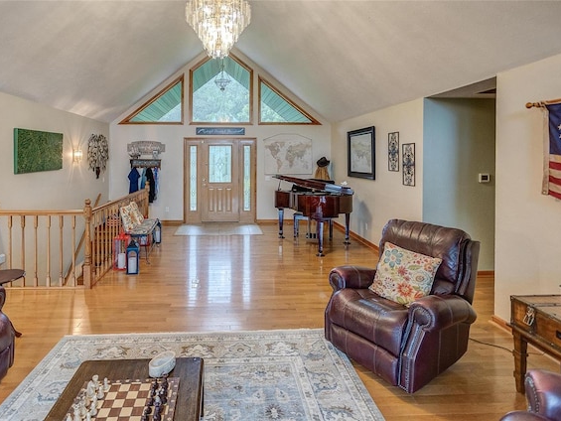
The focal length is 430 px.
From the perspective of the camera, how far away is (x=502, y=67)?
3770mm

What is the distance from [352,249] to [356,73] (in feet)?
9.51

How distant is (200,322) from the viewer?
393cm

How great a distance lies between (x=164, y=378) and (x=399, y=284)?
182 cm

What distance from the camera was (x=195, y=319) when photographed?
13.1ft

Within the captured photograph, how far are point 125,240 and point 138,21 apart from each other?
2.94 m

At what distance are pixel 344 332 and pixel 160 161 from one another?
8.05 m

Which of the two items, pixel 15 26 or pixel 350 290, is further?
pixel 15 26

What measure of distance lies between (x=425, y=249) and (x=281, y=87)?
25.1 ft

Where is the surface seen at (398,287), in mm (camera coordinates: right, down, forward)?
(872, 568, 3153)

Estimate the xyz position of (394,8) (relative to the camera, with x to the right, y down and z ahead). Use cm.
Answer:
(105, -186, 393)

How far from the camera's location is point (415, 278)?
3101 mm

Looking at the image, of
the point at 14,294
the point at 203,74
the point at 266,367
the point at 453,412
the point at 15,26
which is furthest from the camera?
the point at 203,74

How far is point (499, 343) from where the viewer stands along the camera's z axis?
351 cm

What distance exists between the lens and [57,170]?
6785 mm

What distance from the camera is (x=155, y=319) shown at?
4.00m

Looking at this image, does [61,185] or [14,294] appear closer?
[14,294]

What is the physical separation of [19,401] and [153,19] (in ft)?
15.3

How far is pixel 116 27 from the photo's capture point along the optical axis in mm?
5115

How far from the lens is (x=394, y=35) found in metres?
4.42

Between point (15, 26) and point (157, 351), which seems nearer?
point (157, 351)

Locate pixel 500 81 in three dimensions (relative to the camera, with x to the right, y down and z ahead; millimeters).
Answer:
(1997, -1165, 3872)

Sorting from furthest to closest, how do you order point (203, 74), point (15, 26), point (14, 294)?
point (203, 74)
point (14, 294)
point (15, 26)
